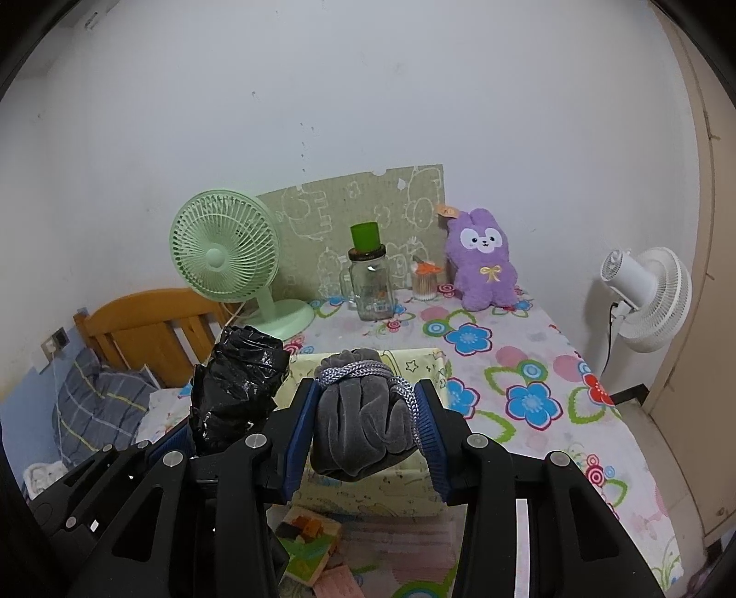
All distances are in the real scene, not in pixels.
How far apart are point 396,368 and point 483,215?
434 mm

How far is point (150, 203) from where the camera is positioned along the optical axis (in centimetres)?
58.3

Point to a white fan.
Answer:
(649, 294)

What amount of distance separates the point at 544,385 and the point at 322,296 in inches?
21.26

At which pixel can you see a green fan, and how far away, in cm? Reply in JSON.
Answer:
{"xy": [226, 252], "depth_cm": 41.9}

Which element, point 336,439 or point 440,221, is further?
point 440,221

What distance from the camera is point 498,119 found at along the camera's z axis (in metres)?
0.468

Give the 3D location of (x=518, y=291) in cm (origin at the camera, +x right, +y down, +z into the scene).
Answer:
(34.0, -5.3, 56.7)

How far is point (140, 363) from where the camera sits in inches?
33.02

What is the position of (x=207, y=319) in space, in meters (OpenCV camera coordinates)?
(-0.470, 0.013, 0.747)

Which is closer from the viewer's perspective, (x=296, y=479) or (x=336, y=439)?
(x=296, y=479)

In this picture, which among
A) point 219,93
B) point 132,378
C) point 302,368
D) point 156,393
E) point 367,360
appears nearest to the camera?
point 367,360

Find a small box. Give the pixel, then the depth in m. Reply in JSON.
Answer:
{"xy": [306, 538], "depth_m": 0.192}

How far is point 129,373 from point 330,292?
83.5 centimetres

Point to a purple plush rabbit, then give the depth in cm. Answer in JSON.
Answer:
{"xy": [485, 266], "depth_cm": 51.0}

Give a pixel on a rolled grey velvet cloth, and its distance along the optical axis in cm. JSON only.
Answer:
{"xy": [359, 428], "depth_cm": 10.1}

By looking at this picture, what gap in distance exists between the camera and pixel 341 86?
1.503 ft

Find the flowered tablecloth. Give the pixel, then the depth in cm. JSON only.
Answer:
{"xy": [529, 400], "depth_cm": 31.7}

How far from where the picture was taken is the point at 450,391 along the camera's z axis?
365 millimetres

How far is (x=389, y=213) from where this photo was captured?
601 millimetres

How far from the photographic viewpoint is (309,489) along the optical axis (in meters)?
0.204

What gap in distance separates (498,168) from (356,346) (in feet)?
1.638

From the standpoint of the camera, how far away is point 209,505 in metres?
0.063
